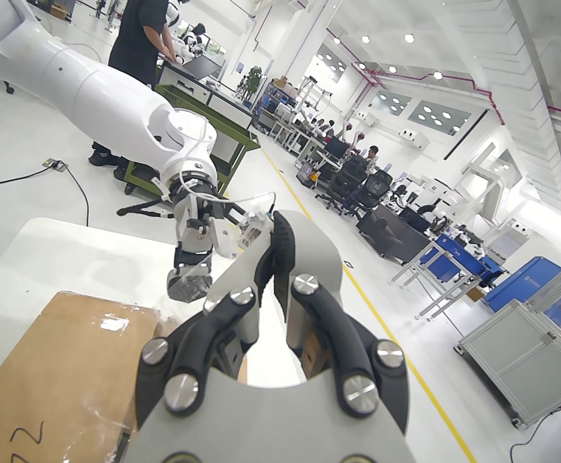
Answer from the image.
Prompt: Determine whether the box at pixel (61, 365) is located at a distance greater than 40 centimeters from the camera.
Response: nope

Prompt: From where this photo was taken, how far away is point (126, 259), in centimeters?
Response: about 52.9 centimeters

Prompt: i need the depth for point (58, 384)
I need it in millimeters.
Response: about 194 millimeters

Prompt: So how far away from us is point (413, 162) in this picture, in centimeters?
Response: about 579.1 centimeters

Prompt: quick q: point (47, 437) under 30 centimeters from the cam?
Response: yep

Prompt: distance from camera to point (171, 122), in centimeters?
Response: about 32.9 centimeters

